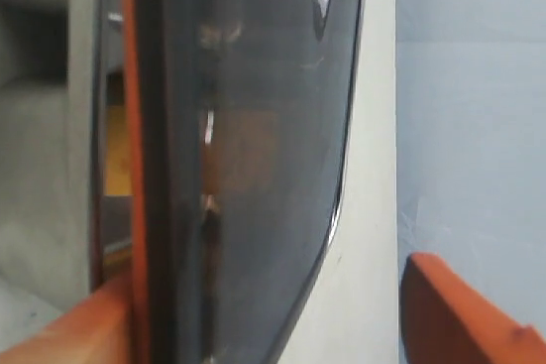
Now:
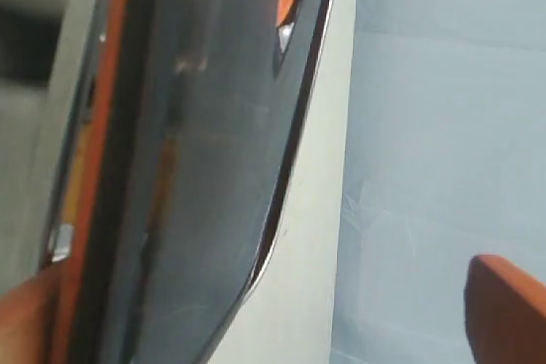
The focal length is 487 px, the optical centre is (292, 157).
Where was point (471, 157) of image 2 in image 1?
[534, 163]
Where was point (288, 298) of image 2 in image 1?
[347, 326]
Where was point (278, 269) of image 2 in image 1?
[333, 297]
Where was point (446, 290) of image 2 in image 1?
[519, 309]
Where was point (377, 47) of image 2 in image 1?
[420, 55]
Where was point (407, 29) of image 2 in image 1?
[452, 34]
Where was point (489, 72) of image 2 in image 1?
out of view
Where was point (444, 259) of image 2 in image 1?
[514, 275]
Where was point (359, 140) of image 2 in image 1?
[409, 154]
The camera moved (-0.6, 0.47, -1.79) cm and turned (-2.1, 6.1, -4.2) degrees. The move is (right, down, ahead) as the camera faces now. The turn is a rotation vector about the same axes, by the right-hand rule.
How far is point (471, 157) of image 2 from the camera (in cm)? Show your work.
Match in image 1: (534, 163)
Lens distortion: small
With the camera's turn undone = (534, 163) rotated by (2.1, -6.1, 4.2) degrees = (472, 160)
Disparity in y = 160 - 157 = 3 px, too small to triangulate
Estimated depth ~ 59.3 cm
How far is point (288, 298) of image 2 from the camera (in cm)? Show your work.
Match in image 1: (347, 326)
Lens distortion: small
With the camera's turn undone = (347, 326) rotated by (2.1, -6.1, 4.2) degrees = (283, 307)
Disparity in y = 307 - 298 = 9 px, too small to triangulate
Estimated depth ~ 51.4 cm
